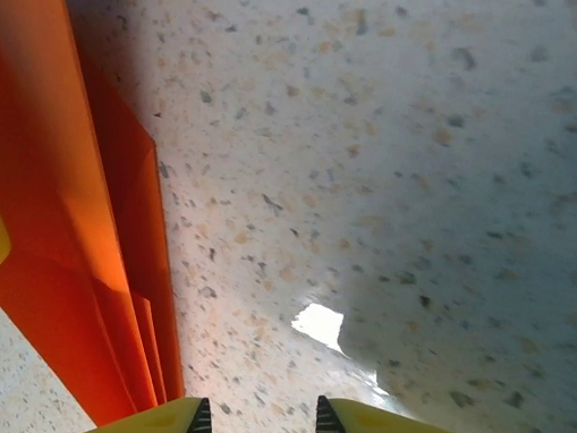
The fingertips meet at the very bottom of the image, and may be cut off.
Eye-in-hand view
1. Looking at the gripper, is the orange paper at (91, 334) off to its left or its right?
left
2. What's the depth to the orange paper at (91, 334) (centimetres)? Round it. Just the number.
16
